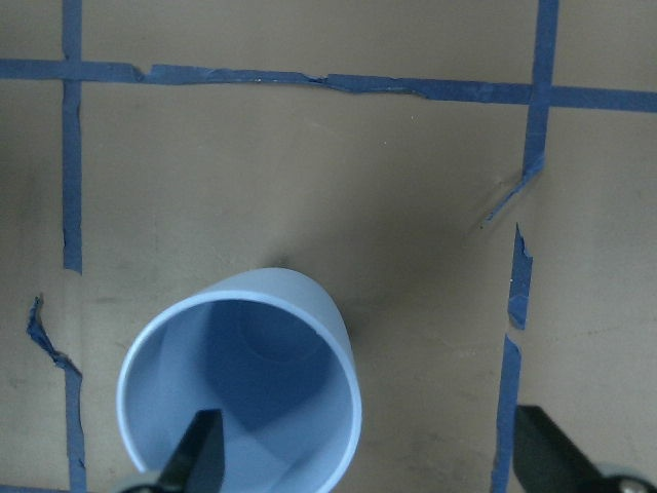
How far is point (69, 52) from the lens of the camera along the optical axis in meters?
0.238

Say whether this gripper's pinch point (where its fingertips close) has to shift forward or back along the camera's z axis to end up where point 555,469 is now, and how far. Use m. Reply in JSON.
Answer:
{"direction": "back", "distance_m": 0.042}

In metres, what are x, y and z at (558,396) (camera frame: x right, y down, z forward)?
(0.119, 0.082, 0.252)

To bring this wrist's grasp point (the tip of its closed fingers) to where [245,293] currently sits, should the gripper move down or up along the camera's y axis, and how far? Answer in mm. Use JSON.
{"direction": "up", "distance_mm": 45}

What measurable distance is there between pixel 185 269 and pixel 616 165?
0.226 metres

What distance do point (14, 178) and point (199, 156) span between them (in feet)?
0.325

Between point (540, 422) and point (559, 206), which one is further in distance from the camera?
point (559, 206)

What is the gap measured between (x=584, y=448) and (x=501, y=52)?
21.2 cm

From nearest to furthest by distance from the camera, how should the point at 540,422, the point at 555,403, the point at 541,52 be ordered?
the point at 540,422, the point at 541,52, the point at 555,403

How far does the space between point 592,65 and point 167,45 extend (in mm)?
209

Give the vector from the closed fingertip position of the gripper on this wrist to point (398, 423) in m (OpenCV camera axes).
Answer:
(0.024, 0.038, 0.097)

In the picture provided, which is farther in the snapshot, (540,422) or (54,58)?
(54,58)

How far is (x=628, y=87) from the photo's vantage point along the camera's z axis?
23.0 cm

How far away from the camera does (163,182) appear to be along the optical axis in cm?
24.5

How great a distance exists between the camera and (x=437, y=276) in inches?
9.67

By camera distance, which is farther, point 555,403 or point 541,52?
point 555,403

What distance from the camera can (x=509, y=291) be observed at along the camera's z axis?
0.245 metres

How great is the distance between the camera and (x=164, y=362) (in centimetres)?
17.5

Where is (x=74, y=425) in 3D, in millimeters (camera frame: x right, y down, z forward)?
(-146, 102, 264)

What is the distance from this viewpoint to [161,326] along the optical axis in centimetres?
15.1

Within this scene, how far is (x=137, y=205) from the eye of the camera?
24.7 cm

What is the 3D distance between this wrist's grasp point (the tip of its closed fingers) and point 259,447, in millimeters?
57

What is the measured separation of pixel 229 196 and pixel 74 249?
0.289 ft

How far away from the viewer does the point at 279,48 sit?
234 mm

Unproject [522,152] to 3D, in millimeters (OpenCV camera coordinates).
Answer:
(93, -45, 236)

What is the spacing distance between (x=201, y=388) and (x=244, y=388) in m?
0.030

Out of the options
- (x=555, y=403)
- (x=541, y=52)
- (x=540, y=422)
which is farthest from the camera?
(x=555, y=403)
